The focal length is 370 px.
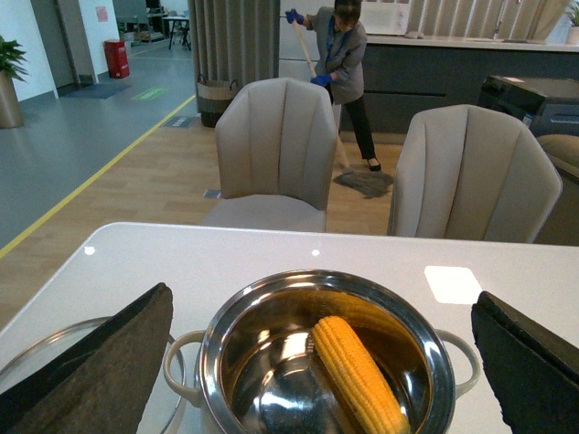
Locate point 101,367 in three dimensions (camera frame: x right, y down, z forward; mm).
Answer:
(-35, 28, 67)

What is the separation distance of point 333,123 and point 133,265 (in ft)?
3.003

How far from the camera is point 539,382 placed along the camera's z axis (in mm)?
76

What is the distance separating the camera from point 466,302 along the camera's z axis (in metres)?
0.635

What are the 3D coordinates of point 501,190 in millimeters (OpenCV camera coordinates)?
(655, -82, 1124)

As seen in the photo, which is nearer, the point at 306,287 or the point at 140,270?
the point at 306,287

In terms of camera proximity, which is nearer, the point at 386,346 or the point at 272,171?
the point at 386,346

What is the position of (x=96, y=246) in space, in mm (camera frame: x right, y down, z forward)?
(-394, 60, 738)

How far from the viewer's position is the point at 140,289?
63.6cm

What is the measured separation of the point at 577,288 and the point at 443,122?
61.5 centimetres

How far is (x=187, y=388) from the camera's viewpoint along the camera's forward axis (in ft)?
1.086

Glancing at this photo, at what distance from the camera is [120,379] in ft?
0.242

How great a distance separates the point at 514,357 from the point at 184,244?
28.66 inches

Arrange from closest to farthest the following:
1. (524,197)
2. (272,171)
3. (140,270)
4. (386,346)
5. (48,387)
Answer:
(48,387) → (386,346) → (140,270) → (524,197) → (272,171)

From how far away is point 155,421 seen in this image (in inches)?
16.71

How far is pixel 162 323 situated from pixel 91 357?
0.024m

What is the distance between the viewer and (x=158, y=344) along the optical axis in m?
0.090

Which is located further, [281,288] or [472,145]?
[472,145]

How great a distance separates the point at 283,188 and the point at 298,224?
26.5 cm

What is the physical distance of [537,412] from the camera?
0.253ft

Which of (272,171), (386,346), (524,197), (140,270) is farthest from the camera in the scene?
(272,171)

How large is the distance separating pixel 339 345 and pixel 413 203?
0.800 metres

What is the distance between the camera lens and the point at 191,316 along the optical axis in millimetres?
582
